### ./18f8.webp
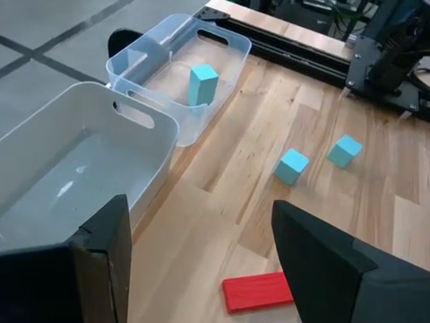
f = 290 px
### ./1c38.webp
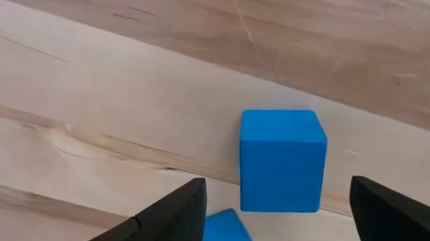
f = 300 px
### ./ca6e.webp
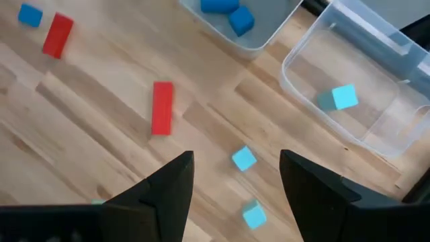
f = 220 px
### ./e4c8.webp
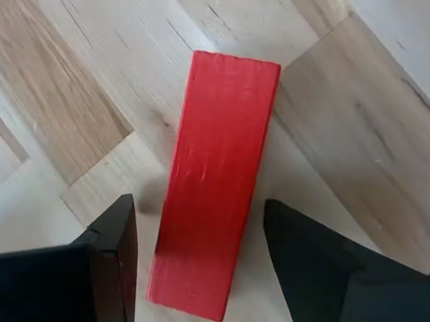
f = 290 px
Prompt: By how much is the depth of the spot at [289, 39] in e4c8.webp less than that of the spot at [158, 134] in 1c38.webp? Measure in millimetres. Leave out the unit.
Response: 42

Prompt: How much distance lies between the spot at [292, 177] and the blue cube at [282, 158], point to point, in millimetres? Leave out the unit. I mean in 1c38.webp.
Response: 8

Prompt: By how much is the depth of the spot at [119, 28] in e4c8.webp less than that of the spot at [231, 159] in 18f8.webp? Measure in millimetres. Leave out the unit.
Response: 295

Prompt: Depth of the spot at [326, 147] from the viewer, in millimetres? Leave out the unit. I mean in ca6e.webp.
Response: 368

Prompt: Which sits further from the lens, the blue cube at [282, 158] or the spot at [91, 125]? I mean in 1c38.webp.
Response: spot at [91, 125]

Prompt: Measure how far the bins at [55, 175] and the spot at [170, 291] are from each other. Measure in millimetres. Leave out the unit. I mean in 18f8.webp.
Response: 188

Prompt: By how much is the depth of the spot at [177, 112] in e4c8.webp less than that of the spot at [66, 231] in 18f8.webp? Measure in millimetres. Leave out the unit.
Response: 190

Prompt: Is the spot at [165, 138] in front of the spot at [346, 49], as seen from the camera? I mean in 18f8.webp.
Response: yes

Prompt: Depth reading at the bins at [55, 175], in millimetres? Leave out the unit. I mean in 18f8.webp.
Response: 328

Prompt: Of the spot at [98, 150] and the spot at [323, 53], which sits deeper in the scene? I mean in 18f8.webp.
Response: spot at [323, 53]

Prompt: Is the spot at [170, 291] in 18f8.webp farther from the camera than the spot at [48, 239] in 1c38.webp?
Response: yes

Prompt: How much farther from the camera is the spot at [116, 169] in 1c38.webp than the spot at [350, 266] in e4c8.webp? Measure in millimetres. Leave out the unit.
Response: 86

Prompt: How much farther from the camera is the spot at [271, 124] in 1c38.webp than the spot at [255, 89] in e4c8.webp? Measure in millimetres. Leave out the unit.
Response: 28

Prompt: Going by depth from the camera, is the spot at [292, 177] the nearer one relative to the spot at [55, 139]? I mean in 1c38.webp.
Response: yes

